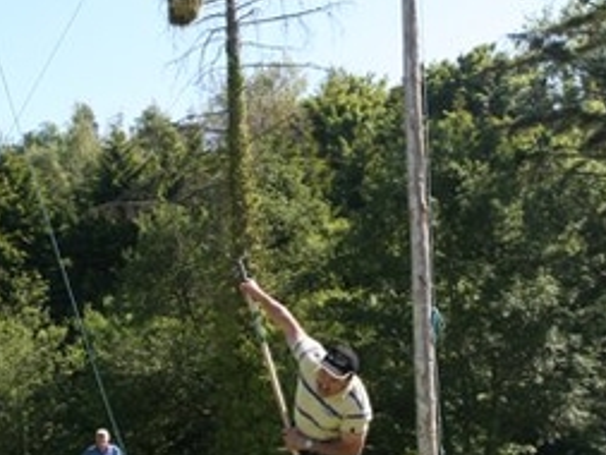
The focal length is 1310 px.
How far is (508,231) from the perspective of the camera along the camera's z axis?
42.2 m

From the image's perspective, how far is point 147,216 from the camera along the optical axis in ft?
156

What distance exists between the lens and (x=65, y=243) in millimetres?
55795

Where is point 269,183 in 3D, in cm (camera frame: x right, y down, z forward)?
(-111, -146, 4310)

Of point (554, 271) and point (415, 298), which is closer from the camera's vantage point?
point (415, 298)

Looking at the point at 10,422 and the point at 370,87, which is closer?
the point at 10,422

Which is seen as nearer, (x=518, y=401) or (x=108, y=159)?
(x=518, y=401)

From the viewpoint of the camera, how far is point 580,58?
3879 cm

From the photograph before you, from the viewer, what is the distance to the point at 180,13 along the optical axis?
48.6ft

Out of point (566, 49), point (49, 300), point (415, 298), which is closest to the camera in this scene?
point (415, 298)

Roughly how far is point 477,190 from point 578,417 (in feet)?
25.8

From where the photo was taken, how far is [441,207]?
140 feet

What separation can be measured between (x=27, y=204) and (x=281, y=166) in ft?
50.4

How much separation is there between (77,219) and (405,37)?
40.1 m

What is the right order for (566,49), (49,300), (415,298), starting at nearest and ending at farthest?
(415,298)
(566,49)
(49,300)

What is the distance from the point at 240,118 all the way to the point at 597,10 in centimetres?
1097

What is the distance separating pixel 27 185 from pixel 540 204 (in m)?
23.4

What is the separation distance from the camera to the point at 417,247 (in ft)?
55.9

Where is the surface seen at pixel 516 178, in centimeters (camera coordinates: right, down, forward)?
(697, -161, 4269)

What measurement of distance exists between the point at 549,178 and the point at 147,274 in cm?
1447

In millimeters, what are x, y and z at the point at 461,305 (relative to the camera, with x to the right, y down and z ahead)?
(5039, 2482, 41593)

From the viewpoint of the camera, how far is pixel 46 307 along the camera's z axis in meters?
51.7

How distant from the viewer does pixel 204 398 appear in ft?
143
